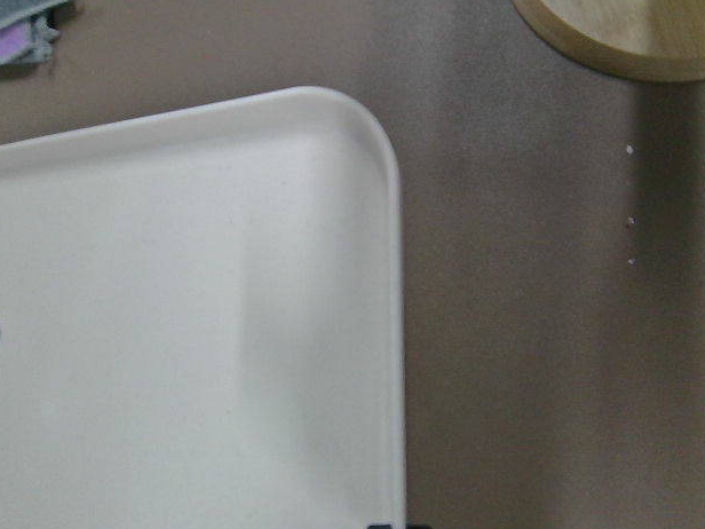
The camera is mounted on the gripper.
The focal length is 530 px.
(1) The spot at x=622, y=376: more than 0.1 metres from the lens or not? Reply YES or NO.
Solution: YES.
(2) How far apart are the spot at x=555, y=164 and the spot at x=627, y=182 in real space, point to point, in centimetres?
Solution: Approximately 3 centimetres.
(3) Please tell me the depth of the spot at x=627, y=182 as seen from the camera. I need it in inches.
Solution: That's 9 inches.
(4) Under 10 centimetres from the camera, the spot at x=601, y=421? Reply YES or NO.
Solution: NO.
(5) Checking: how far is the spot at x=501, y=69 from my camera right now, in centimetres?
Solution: Around 24 centimetres.
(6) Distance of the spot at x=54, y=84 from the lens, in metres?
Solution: Depth: 0.29 metres.
